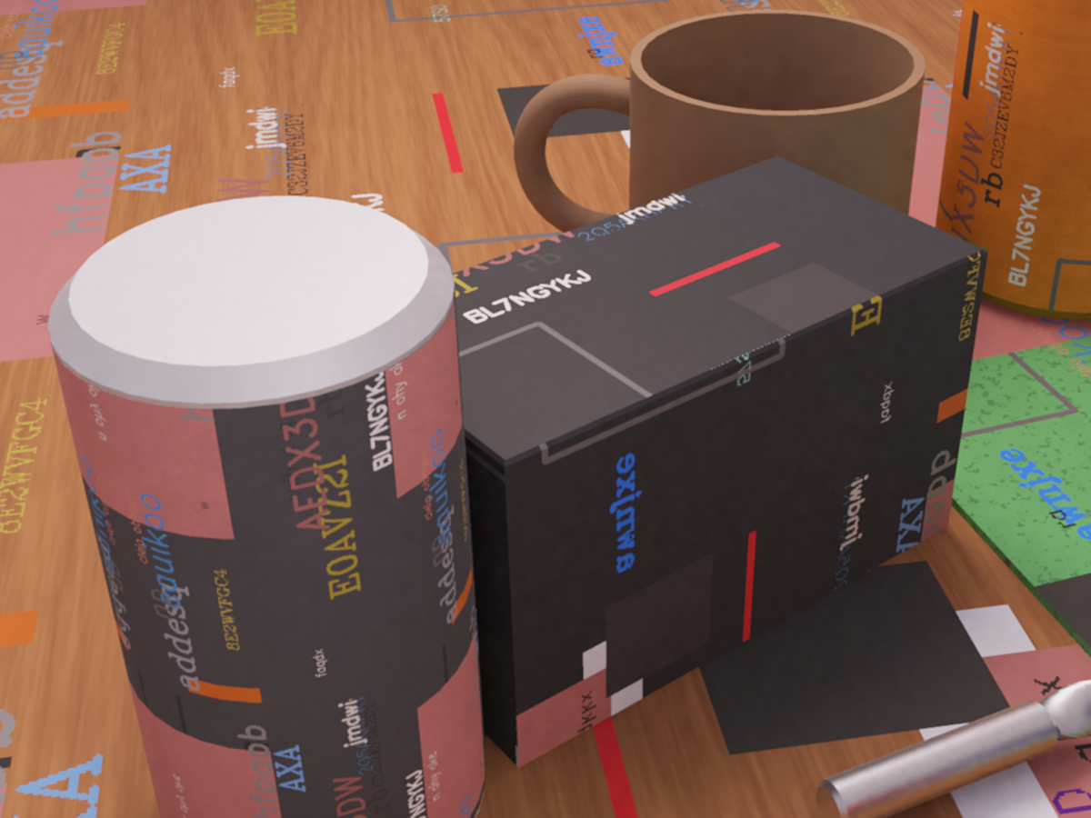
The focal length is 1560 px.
Input: What is the distance between the camera and the box at (698, 431)? A rough figure will do.
Output: 31 cm.
Input: Does the camera see the can at (282, 507) at a greater distance than pixel (506, 205)?
Output: No.
Input: From this vantage point, how far off is pixel (778, 466)? A rough figure will do.
Output: 34 cm.
Input: How far back from the lens is pixel (154, 504)? A rough figure will do.
Output: 24 cm.
Input: Given pixel (445, 433) and pixel (645, 181), return the one closer to the camera.
Output: Pixel (445, 433).
Input: What distance separates the box at (698, 431) from the can at (282, 507)? A rough figure will do.
Output: 10 cm.
